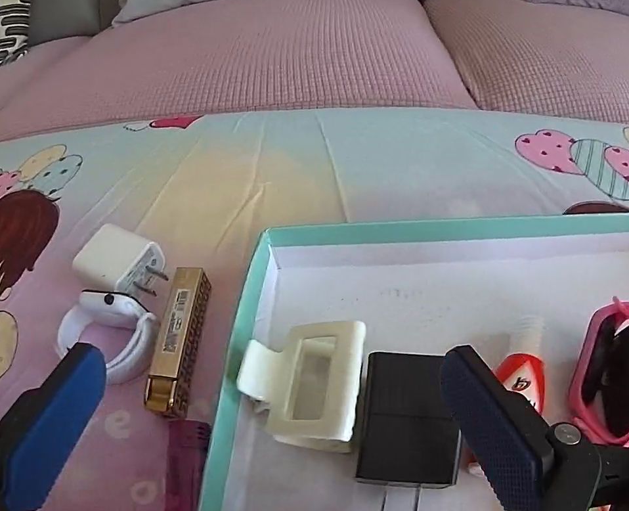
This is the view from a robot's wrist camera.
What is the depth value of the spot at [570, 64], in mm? 376
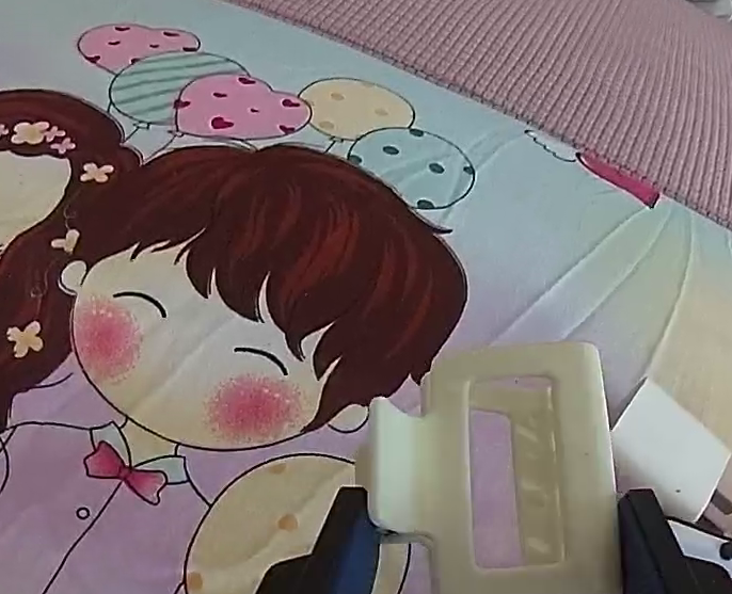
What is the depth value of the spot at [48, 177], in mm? 241
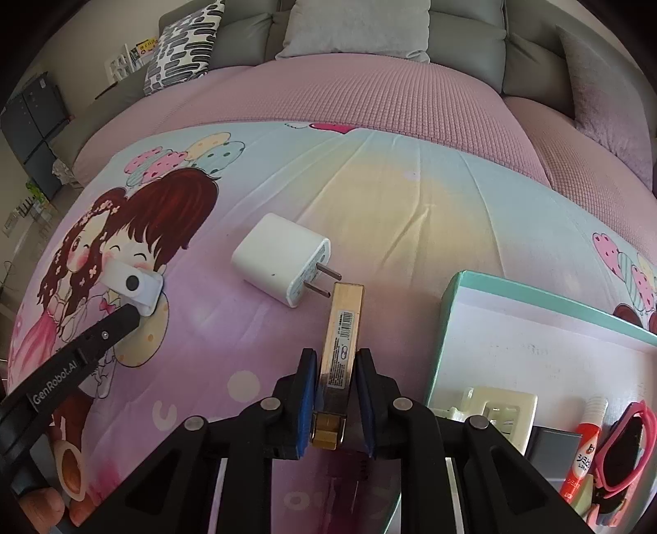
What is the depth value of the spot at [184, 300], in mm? 150
